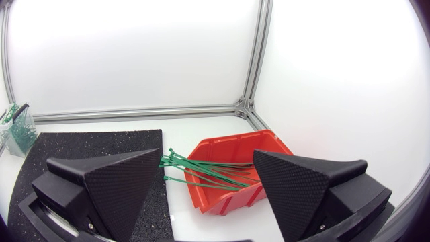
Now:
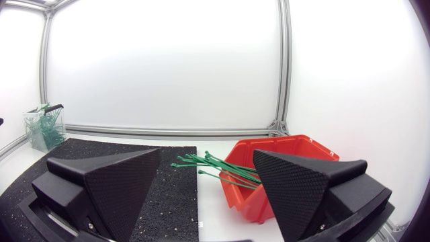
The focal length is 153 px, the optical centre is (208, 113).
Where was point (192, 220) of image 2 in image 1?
[164, 216]
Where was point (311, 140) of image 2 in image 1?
[276, 137]
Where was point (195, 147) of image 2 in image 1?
[160, 131]
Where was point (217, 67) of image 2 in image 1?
[183, 43]
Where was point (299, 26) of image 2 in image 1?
[283, 6]
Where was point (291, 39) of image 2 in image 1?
[270, 17]
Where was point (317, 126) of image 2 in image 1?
[285, 115]
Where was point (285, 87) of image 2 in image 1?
[256, 66]
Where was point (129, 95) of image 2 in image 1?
[90, 78]
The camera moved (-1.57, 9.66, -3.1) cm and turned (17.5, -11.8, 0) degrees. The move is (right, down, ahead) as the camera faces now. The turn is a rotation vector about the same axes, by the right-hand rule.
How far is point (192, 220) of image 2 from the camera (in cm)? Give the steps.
Same point in image 1: (164, 216)
Lens distortion: too large to triangulate
Estimated depth ≈ 23.1 cm
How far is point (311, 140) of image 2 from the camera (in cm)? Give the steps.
Same point in image 1: (276, 137)
Lens distortion: too large to triangulate
Estimated depth ≈ 32.2 cm
